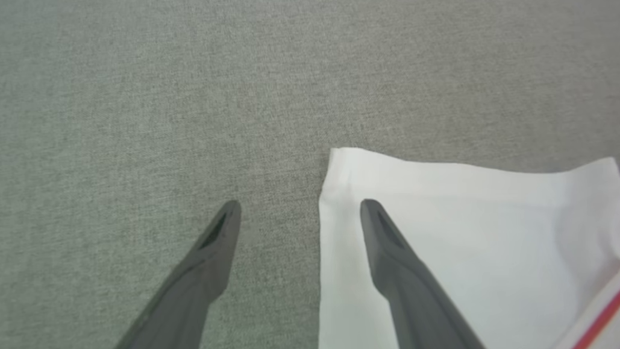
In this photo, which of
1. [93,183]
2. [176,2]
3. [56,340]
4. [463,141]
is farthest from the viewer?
[176,2]

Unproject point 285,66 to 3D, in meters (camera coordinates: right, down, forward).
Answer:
(-0.014, -0.059, 0.168)

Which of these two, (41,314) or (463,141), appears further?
(463,141)

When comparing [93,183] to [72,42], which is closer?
[93,183]

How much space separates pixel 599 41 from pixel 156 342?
302 millimetres

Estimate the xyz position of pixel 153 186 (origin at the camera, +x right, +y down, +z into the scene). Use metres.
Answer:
(-0.072, 0.006, 0.132)

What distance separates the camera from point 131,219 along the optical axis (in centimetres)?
12.5

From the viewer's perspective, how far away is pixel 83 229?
0.398 feet

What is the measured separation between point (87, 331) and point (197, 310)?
2.91 inches

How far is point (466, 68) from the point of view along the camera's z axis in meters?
0.179

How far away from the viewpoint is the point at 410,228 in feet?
0.432

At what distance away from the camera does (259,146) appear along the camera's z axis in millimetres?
144

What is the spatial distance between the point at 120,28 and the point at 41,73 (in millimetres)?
50

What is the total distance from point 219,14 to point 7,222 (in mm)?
158

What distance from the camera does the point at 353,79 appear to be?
167mm

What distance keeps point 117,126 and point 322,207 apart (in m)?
0.109

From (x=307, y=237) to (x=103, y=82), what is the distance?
0.138 m

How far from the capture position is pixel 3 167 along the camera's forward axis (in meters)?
0.131

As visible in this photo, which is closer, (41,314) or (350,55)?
(41,314)

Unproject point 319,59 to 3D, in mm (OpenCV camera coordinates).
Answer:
(6, -64, 172)

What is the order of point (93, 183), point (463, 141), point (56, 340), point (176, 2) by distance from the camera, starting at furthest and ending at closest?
point (176, 2) > point (463, 141) > point (93, 183) > point (56, 340)

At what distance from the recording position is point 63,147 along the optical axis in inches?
5.41

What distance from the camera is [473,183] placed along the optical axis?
0.142m
